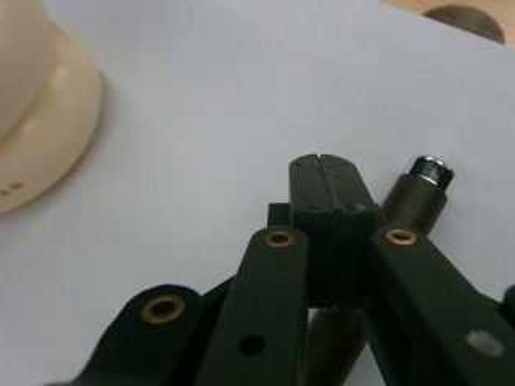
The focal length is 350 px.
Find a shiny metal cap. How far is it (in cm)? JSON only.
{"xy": [430, 168], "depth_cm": 12.4}
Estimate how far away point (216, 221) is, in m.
0.141
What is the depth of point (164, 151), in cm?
15.7
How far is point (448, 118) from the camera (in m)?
0.148
